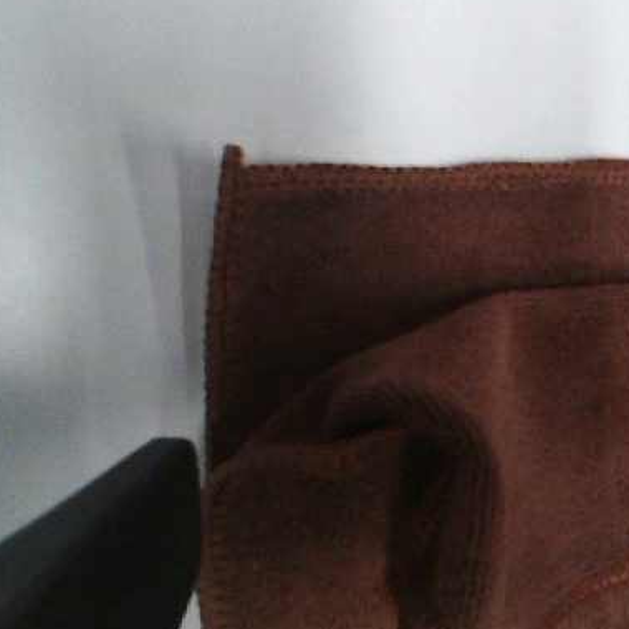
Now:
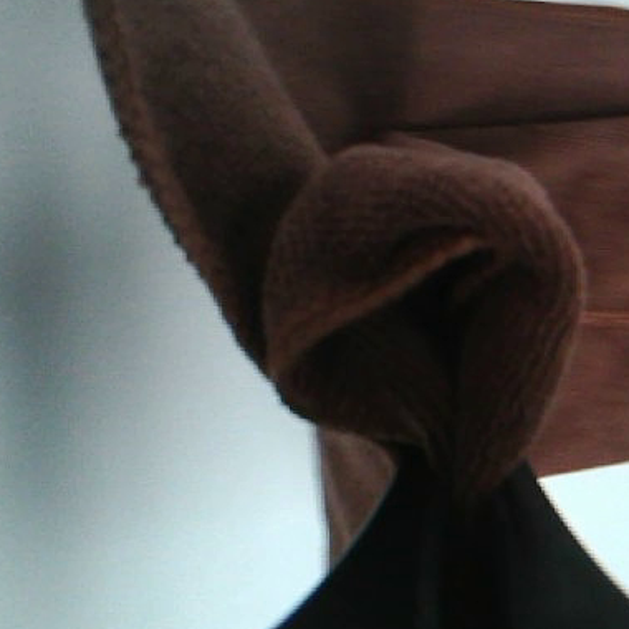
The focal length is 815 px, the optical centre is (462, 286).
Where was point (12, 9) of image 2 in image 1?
[113, 177]
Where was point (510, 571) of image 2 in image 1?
on the gripper
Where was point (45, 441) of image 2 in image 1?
out of view
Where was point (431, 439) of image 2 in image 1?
moved
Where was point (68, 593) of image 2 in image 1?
out of view
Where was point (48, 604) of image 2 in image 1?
out of view
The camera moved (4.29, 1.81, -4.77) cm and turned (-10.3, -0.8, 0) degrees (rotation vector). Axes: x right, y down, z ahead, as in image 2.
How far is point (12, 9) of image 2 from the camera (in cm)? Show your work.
Match in image 1: (113, 177)
Lens distortion: small
Without the rotation = (113, 177) rotated by (10.3, 0.8, 0) degrees = (112, 24)
Parallax in x = 112 − 12 = 100 px
Pixels from centre = 112 − 462 = -350 px
Depth = (focal length × move right − pixels from centre × move ahead) / parallax = (815 × 4.29 − (-350) × (-4.77)) / 100 = (3496.35 − 1669.5) / 100 = 1826.85 / 100 = 18.3 cm
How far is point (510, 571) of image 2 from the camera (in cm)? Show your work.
Match in image 1: it moves with the camera, so can't triangulate
Depth by eye ≈ 8.2 cm
